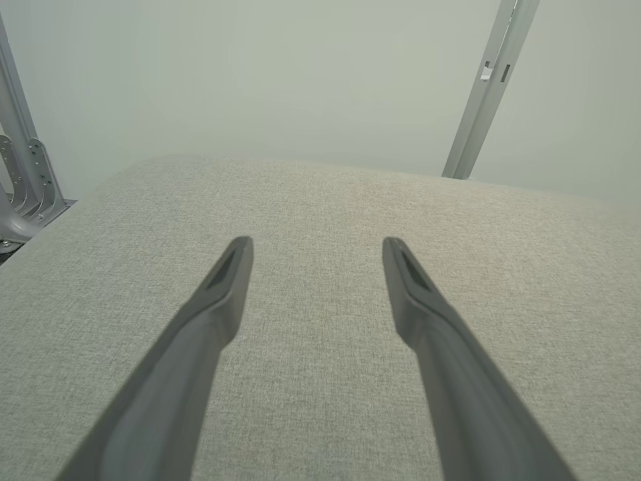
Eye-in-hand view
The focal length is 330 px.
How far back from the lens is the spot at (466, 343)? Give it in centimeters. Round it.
roughly 7 centimeters
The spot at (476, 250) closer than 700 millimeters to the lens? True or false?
true
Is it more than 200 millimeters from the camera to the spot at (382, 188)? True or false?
true
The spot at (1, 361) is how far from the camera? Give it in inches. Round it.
roughly 7 inches
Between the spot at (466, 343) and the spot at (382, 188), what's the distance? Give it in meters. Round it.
roughly 0.35 meters
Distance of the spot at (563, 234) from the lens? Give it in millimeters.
roughly 359 millimeters
